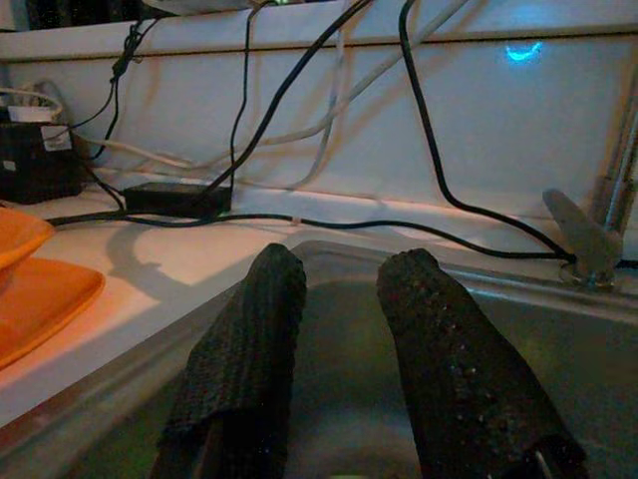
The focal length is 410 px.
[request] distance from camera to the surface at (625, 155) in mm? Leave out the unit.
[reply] 298
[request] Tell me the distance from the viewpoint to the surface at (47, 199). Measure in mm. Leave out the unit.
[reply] 574
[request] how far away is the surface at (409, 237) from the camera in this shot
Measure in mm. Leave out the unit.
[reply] 427
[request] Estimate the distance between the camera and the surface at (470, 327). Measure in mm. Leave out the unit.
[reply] 69
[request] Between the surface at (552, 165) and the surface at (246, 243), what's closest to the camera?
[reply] surface at (552, 165)
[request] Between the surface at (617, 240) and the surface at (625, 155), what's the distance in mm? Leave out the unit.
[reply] 65
